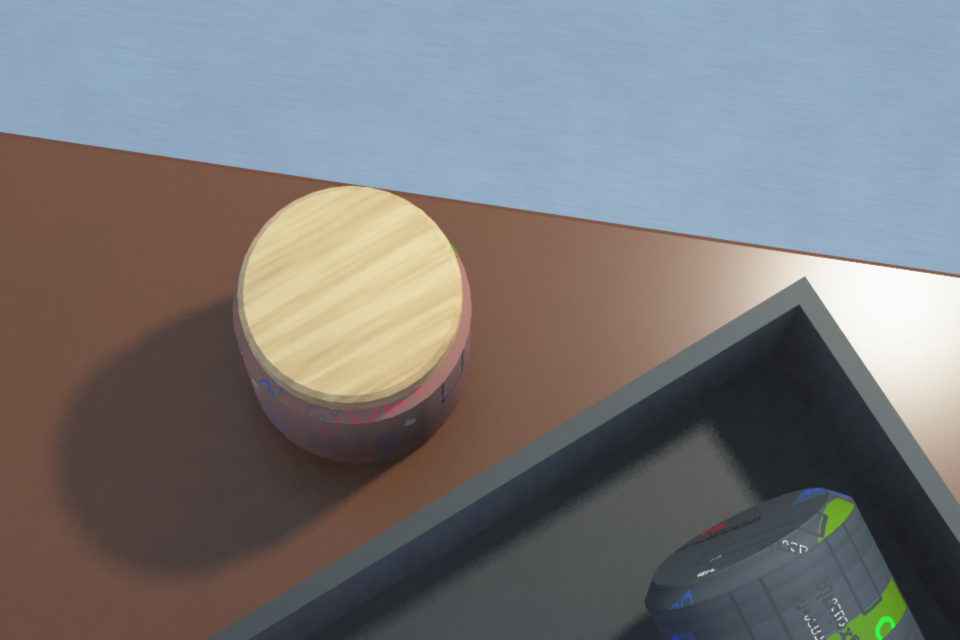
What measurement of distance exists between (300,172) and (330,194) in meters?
0.882

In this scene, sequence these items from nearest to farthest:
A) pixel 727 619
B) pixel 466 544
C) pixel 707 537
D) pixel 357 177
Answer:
pixel 727 619
pixel 707 537
pixel 466 544
pixel 357 177

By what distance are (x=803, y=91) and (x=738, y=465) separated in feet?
2.833

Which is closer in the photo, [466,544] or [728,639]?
[728,639]

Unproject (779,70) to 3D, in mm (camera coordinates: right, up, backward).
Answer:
(215, 179, -1672)

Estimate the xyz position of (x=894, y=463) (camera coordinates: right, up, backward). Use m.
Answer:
(0.139, -0.048, -0.784)

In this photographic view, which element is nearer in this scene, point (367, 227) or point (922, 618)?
point (367, 227)

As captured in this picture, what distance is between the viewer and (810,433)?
0.847 m

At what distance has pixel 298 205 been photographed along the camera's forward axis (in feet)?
2.527

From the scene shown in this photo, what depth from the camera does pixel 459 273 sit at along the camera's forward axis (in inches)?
30.19

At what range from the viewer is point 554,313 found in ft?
2.822

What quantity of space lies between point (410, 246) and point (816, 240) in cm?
91.2

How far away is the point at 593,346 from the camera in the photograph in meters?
0.857

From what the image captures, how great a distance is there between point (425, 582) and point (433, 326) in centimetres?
11.6

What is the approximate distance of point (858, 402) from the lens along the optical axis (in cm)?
78.4

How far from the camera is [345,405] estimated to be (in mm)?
760

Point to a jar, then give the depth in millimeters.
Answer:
[354,323], 760 millimeters

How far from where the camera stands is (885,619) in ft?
2.426
